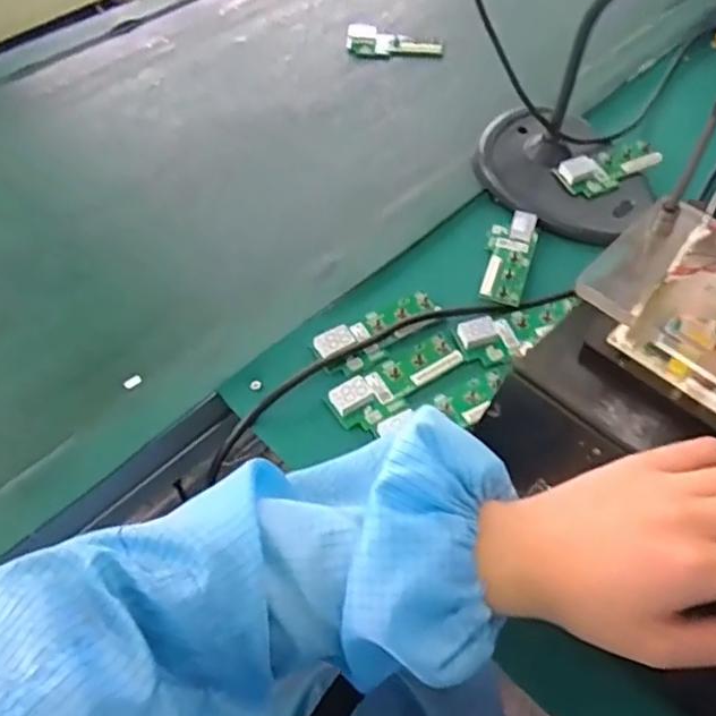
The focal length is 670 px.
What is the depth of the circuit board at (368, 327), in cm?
47.9
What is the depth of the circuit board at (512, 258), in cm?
52.5
